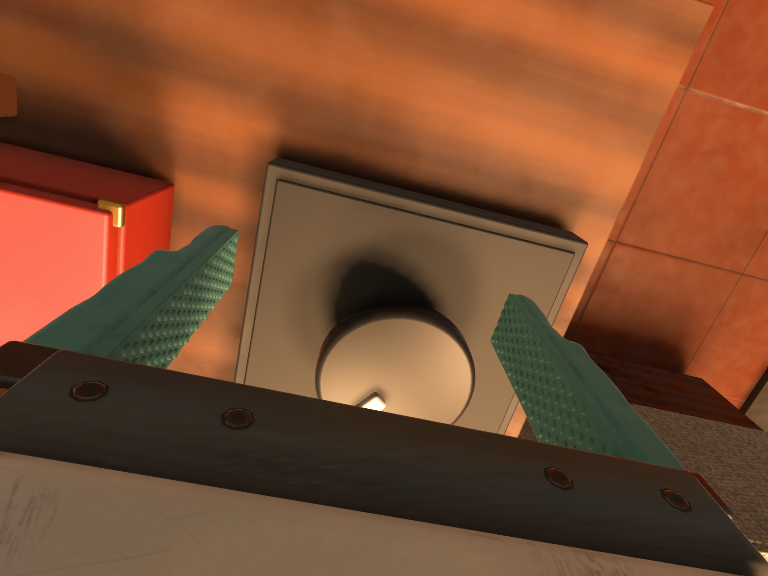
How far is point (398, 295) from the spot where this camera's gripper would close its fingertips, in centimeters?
8.7

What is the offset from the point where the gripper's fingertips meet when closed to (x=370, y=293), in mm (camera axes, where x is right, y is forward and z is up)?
(-3, 85, -3)

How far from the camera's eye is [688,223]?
111.8 cm

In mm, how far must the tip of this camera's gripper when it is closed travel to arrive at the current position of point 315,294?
92

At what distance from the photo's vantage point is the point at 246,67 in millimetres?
248

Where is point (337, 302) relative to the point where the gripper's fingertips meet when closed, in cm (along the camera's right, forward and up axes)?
(-2.3, 8.7, -0.8)

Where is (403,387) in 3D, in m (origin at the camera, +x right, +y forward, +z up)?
(0.011, 0.250, -0.055)

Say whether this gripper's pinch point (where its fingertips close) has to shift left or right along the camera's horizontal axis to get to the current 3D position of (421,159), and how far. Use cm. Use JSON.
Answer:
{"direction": "right", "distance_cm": 2.7}

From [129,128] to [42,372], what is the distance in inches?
9.45

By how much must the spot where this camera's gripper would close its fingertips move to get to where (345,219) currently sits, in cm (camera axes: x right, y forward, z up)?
(-1.6, 6.7, 3.9)

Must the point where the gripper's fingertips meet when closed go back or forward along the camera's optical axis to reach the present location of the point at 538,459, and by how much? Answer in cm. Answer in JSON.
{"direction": "back", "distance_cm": 11.1}

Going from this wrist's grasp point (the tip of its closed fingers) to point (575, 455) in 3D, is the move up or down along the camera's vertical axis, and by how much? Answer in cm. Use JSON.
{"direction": "down", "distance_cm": 2.9}

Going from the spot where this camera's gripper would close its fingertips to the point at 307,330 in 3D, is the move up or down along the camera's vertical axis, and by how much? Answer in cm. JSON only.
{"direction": "down", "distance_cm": 2.6}

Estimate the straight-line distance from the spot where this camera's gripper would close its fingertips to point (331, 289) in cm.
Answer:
8.7

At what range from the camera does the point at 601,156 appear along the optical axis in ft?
0.887

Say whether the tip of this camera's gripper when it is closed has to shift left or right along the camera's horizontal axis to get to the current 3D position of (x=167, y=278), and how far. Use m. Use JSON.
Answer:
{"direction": "left", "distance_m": 0.053}

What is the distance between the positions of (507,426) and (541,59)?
9.13 inches

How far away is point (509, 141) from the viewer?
0.266 m

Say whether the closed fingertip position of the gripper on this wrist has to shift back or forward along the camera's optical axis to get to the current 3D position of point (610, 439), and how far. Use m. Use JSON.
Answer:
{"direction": "back", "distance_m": 0.079}

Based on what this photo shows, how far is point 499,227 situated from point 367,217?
0.076 m
